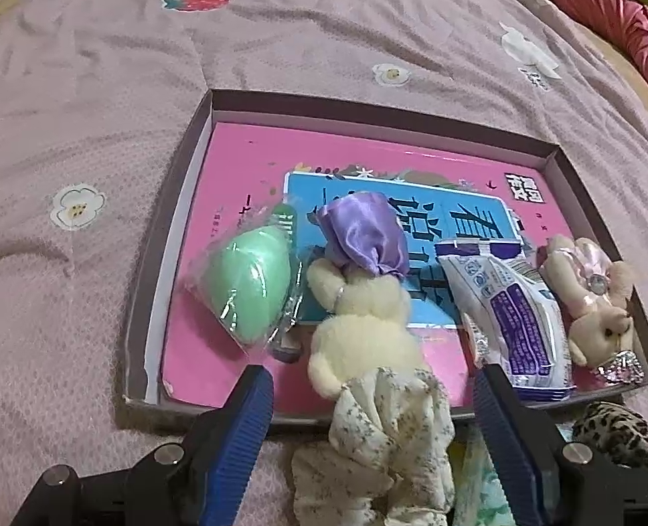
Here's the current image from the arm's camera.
### For this image, determine the depth of the spot at pixel (71, 395). Tell me briefly.
Its depth is about 16.3 centimetres.

### Estimate the distance between the camera and the spot at pixel (624, 355). Tell me briefly.
Depth: 18.9 centimetres.

### Between the spot at pixel (71, 395) and the spot at pixel (432, 503), how far is it? Tell me briefly.
Roughly 16.6 centimetres in a straight line.

### Find the distance between the spot at pixel (343, 388) and the camera. Tell me briefly.
I'd estimate 14.8 centimetres.

